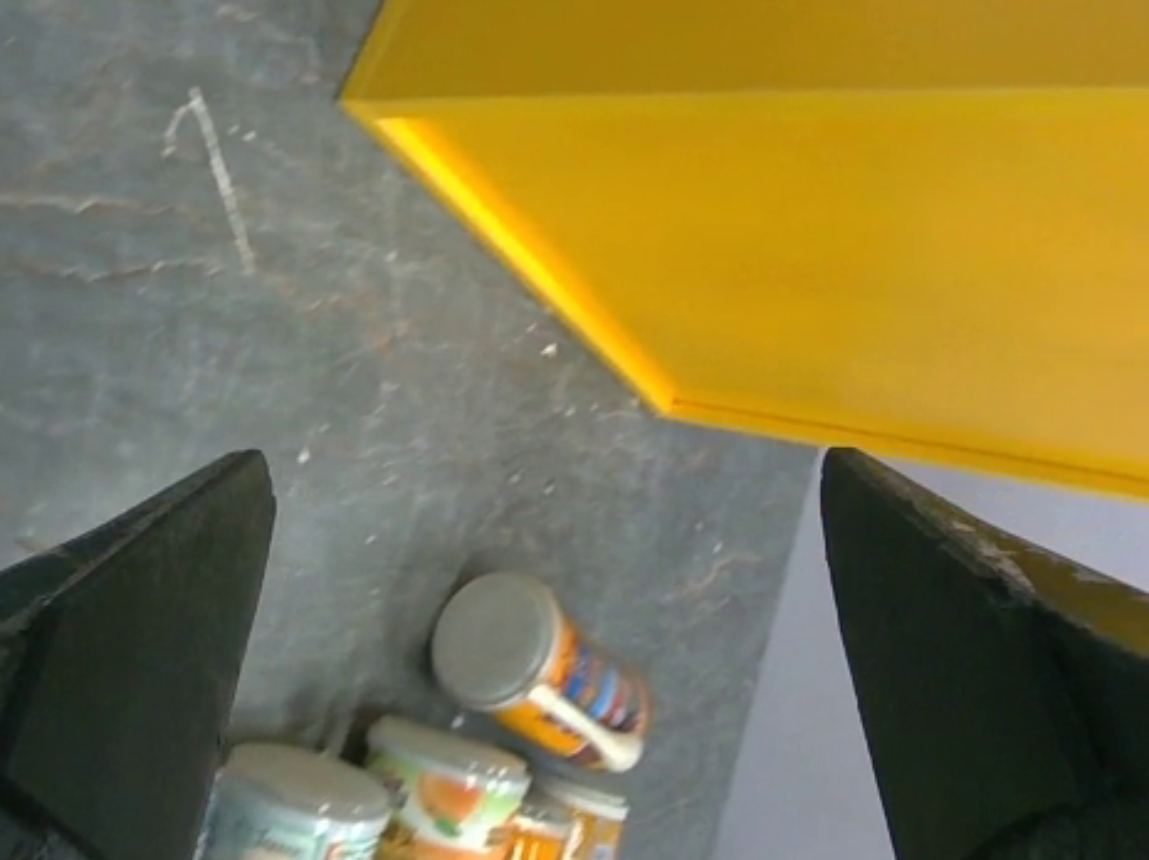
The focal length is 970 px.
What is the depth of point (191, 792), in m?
0.12
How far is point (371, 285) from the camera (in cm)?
41.5
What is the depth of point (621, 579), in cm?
64.2
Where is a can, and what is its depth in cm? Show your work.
Pixel: (510, 658)
Edge pixels: (516, 731), (572, 627)
Size in pixels = sqrt((572 - 516)^2 + (731 - 627)^2) = 118 px
Physical size ≈ 5.8 cm
Distance = focal length * physical size / size in pixels = 970 * 5.8 / 118 = 47.7 cm
